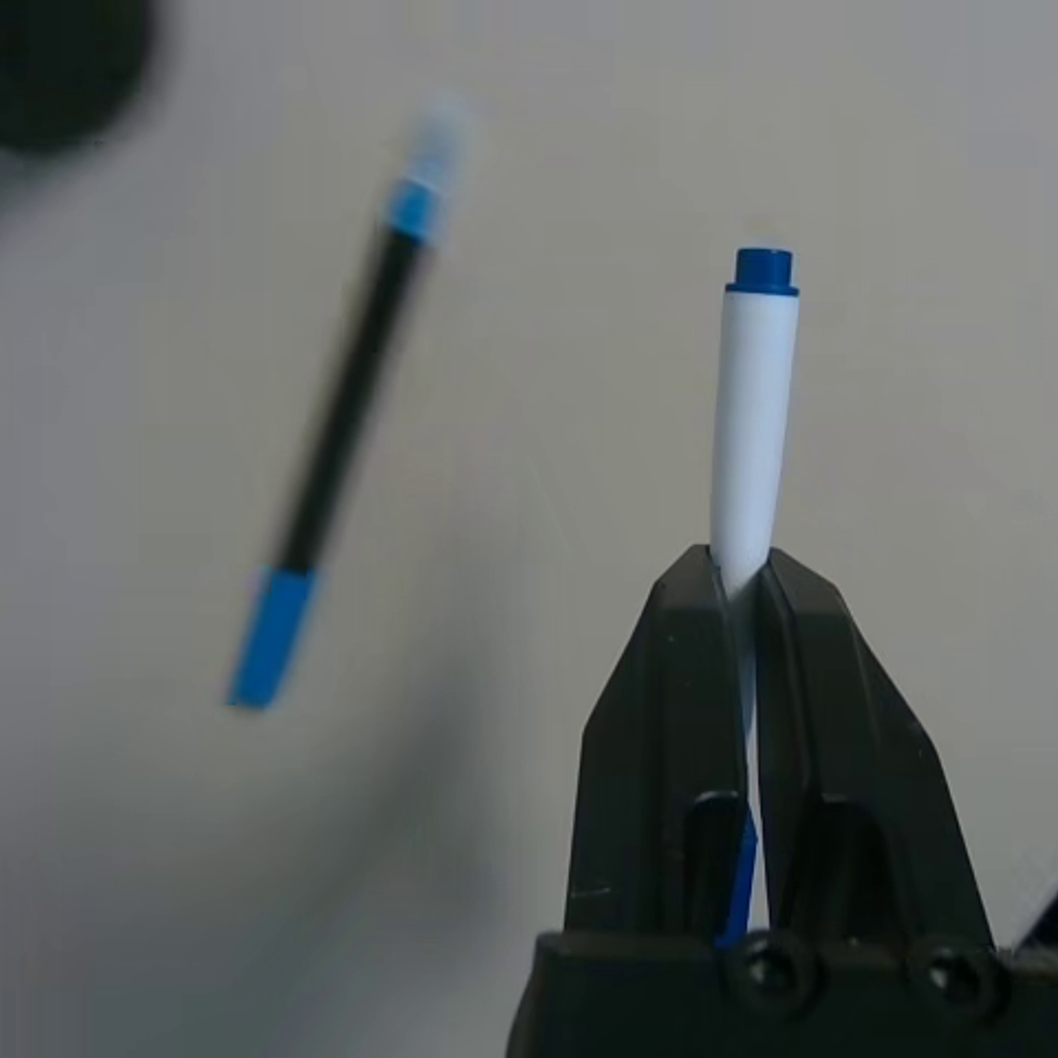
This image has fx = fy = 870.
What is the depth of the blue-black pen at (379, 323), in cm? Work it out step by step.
True span ≈ 16.1 cm
Endpoints: (252, 709), (449, 115)
Span in the image = √((449 − 252)² + (709 − 115)²) = 626 px
Depth = focal length × true span ÷ span in the image = 870 × 16.1 ÷ 626 = 22.4 cm
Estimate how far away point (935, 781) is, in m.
0.083
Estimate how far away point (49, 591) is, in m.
0.225
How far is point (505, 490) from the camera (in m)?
0.225
